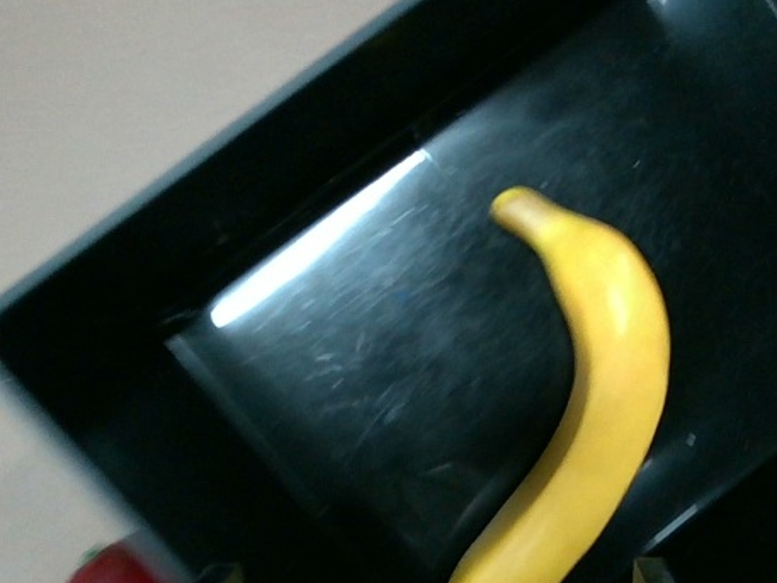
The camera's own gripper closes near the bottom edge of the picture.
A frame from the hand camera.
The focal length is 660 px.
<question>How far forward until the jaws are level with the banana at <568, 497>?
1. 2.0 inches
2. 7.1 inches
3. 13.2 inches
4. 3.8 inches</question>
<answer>4</answer>
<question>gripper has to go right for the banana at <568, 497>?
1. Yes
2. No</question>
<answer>1</answer>
